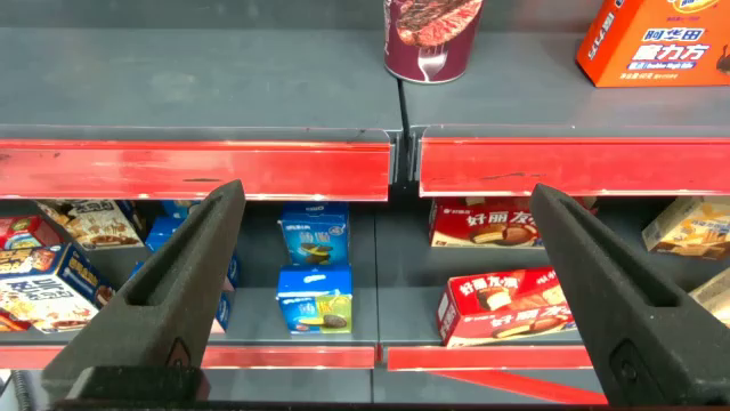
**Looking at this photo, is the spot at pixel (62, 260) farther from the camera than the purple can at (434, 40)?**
yep

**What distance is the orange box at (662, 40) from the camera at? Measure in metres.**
roughly 0.238 m

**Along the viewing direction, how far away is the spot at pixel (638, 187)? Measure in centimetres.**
roughly 24.6 cm

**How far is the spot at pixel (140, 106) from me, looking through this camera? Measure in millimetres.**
roughly 254 mm

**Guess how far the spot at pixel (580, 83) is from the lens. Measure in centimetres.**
roughly 26.7 cm

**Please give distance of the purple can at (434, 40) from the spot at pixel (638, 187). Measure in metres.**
roughly 0.168 m

